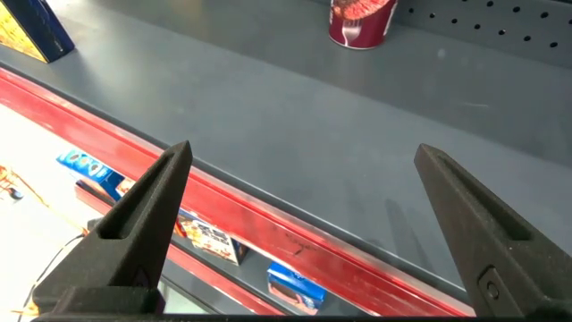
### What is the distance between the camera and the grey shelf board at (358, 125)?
Approximately 11.5 in.

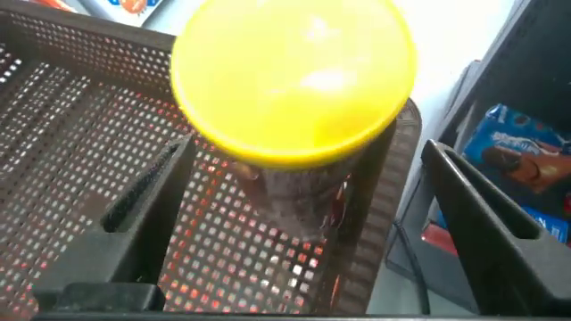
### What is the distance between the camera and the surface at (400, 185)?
Approximately 8.2 in.

